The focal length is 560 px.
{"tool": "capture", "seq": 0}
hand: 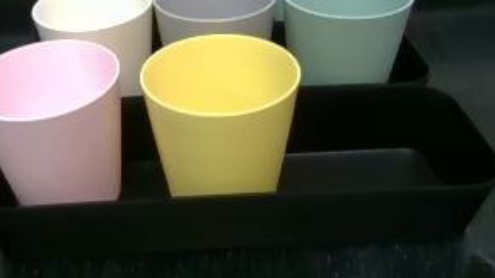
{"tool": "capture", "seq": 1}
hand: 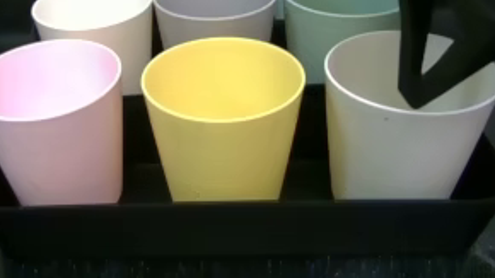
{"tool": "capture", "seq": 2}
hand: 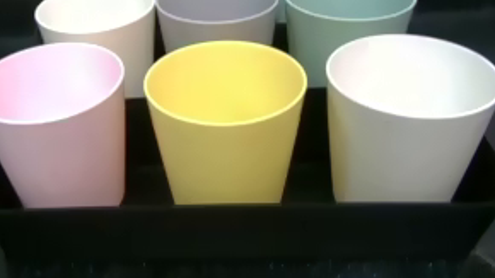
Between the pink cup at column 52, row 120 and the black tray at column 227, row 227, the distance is 3.9 in.
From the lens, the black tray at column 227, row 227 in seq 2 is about 10.9 in away.
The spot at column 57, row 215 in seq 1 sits 10.2 in from the camera.
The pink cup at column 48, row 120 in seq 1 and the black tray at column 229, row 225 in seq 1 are 4.0 in apart.
